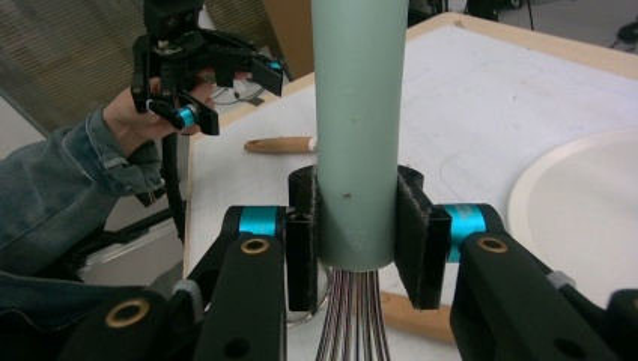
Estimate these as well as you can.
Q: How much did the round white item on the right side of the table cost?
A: Can't tell from the photo
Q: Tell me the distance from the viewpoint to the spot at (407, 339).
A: Approx. 22.4 cm.
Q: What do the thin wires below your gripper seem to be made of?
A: Shiny metal
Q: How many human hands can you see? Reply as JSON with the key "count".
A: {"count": 1}
